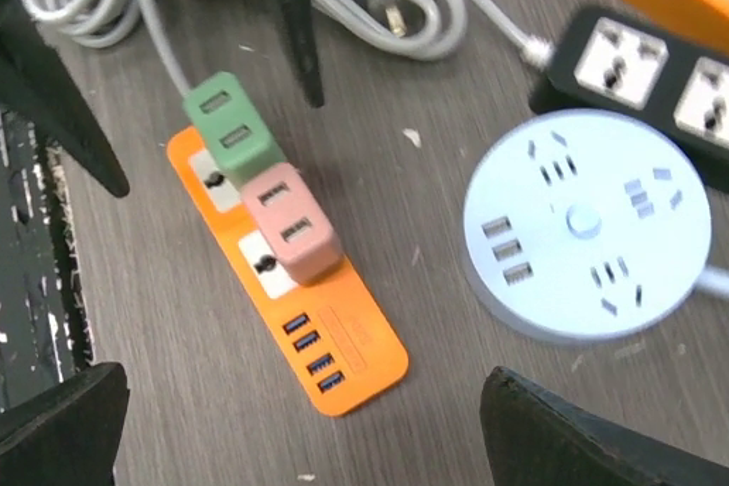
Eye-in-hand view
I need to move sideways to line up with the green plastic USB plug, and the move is 25 mm left.
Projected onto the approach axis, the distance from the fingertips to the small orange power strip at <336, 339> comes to 86 mm.
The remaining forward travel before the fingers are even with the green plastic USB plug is 128 mm.
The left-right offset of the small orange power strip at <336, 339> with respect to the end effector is 15 mm right.
